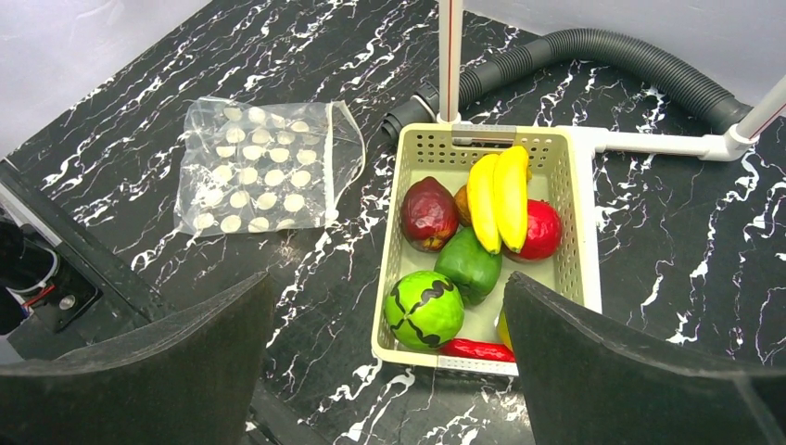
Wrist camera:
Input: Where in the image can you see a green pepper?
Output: (x=470, y=264)
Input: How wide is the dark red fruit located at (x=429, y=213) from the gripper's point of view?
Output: ~7.3 cm.
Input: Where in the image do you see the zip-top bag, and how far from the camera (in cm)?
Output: (x=264, y=167), 61.4 cm
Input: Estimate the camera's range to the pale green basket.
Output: ~44.8 cm.
